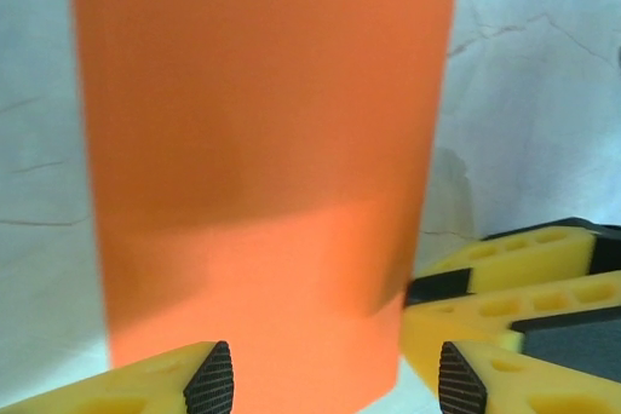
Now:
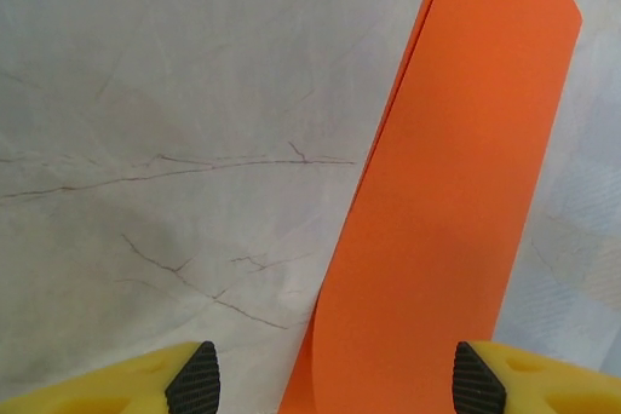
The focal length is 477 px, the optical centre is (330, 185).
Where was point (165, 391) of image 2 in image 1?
on the gripper
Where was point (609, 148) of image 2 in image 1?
out of view
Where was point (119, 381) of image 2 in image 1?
on the gripper
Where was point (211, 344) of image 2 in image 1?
on the gripper
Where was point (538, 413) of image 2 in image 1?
on the gripper
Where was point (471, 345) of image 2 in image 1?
on the gripper
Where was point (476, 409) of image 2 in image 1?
on the gripper
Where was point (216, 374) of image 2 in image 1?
on the gripper
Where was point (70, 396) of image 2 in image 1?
on the gripper
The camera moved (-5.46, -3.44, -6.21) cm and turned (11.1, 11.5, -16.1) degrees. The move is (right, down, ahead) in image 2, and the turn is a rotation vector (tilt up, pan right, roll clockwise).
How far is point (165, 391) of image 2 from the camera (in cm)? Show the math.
In image 1: it moves with the camera, so can't triangulate
Estimated depth ≈ 6.9 cm
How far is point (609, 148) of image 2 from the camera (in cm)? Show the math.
In image 1: out of view, so can't triangulate
Estimated depth ≈ 28.1 cm
